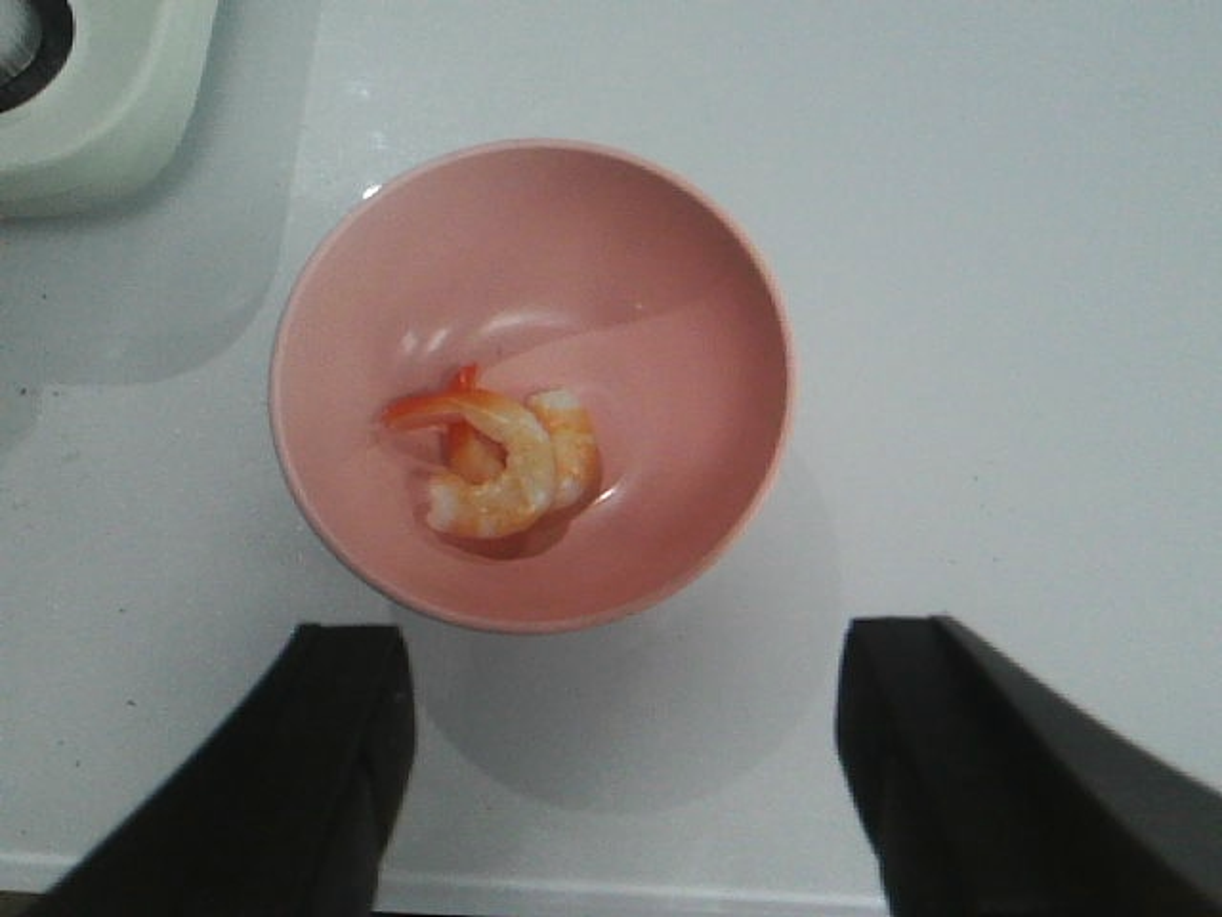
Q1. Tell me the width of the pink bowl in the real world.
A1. 13.5 centimeters.

